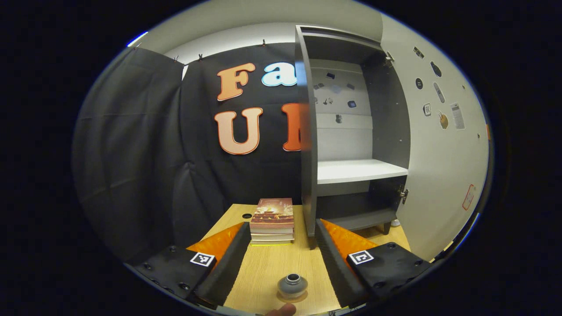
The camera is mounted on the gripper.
less depth (the cabinet at pixel (x=351, y=131) vs pixel (x=175, y=193)) ... the cabinet at pixel (x=351, y=131)
more distant of pixel (x=310, y=130) / pixel (x=185, y=156) ... pixel (x=185, y=156)
camera depth of pixel (x=396, y=178) ... 40 cm
depth reading for pixel (x=259, y=145) ... 83 cm
spatial distance the cabinet at pixel (x=351, y=131) to pixel (x=189, y=99) ... 109 cm
Euclidean distance pixel (x=396, y=178) to pixel (x=310, y=130) ... 41 cm
pixel (x=175, y=193) distance from pixel (x=185, y=156) ... 30 cm
pixel (x=266, y=162) camera depth ... 85 cm
